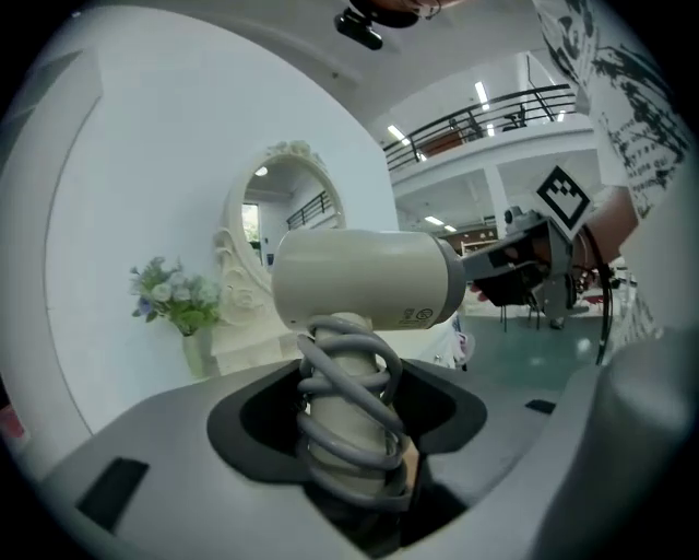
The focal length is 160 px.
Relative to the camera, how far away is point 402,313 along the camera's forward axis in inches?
3.55

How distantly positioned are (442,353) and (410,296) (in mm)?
594

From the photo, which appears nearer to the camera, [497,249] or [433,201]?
[497,249]

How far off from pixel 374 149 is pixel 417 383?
157.1 centimetres

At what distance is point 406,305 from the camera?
0.288ft

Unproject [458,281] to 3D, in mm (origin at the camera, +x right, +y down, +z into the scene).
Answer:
(66, 1, 88)

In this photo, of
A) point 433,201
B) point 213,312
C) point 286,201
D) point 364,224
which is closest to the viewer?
point 213,312

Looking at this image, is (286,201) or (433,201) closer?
(286,201)

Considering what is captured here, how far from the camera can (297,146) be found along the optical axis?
0.585 metres

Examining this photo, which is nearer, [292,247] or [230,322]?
[292,247]

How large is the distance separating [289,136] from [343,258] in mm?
854

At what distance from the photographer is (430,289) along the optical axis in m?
0.086

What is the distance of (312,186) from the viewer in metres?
0.715

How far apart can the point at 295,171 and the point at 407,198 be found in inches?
136.20

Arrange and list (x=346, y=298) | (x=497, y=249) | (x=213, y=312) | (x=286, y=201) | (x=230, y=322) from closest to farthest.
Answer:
(x=346, y=298)
(x=497, y=249)
(x=213, y=312)
(x=230, y=322)
(x=286, y=201)

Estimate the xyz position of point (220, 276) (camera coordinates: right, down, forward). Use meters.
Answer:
(-0.386, -0.012, 0.425)

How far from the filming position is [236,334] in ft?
1.429

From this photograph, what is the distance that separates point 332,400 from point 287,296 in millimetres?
55

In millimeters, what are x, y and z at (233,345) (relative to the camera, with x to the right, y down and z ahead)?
(-297, 167, 360)

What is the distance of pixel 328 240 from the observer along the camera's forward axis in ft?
0.294

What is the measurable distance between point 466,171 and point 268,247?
10.245 ft

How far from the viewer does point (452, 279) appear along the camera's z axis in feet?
0.285

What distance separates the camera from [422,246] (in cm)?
9.0
